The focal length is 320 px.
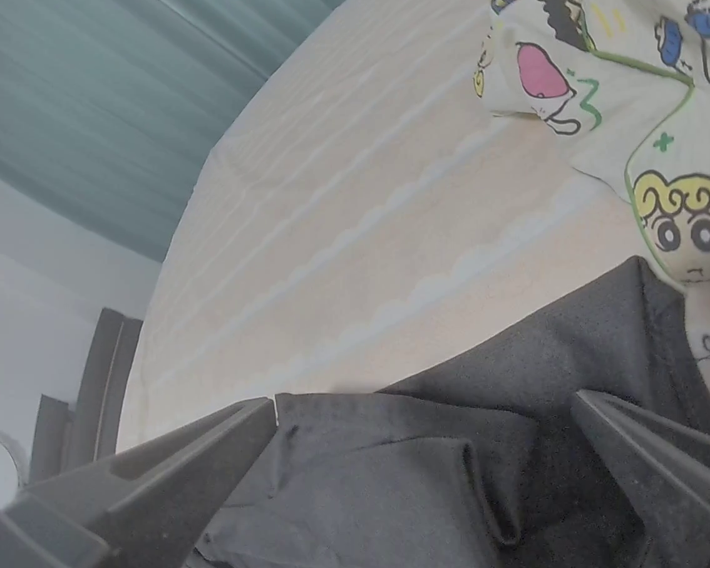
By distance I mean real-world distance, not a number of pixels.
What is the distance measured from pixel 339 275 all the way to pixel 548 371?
155mm

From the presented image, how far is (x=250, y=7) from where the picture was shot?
1034 mm

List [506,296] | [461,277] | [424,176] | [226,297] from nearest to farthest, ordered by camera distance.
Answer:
[506,296] → [461,277] → [424,176] → [226,297]

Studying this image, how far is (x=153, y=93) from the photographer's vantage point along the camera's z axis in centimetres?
132.2

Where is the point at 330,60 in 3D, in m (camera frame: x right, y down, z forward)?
(-0.058, -0.396, 0.506)

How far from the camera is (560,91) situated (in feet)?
0.327

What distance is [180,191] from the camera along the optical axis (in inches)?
73.52

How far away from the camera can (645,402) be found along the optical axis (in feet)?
0.244

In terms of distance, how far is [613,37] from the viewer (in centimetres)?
8.3

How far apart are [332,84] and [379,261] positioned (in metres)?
0.354

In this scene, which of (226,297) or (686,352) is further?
(226,297)

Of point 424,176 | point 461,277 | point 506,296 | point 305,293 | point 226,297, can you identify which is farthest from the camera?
point 226,297

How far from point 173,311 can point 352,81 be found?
1.661 feet

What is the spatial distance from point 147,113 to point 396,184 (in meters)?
1.807

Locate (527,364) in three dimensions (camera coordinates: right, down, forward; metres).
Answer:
(0.061, 0.030, 0.105)

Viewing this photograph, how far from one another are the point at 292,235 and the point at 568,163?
244 mm

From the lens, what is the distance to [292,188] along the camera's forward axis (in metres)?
0.355

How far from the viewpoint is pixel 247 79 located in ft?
4.296

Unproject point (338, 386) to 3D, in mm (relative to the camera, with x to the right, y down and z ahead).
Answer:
(-11, 61, 192)

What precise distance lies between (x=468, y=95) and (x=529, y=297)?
0.509 feet

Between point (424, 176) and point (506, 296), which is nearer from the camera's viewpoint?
point (506, 296)

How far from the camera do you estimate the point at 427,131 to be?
8.34 inches

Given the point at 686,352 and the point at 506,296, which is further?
the point at 506,296
